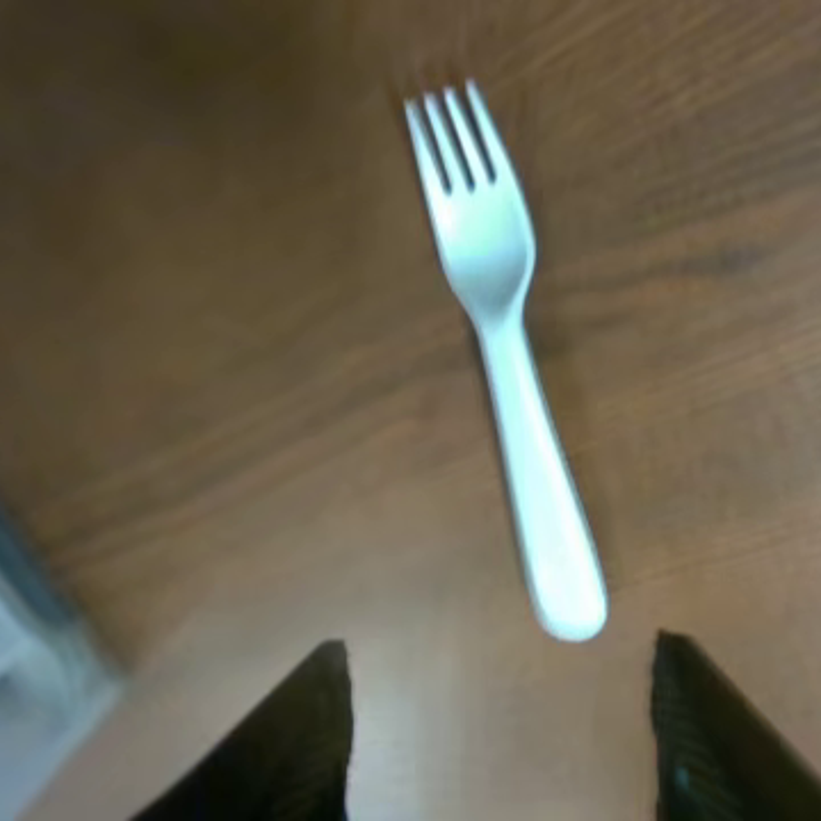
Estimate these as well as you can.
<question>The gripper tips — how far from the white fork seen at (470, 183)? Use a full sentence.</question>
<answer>The straight-line distance between the gripper tips and the white fork seen at (470, 183) is 5.5 in.</answer>
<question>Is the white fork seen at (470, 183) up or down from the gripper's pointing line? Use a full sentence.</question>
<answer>To aim directly at the white fork seen at (470, 183), the end effector must shift, in its own frame, up.</answer>
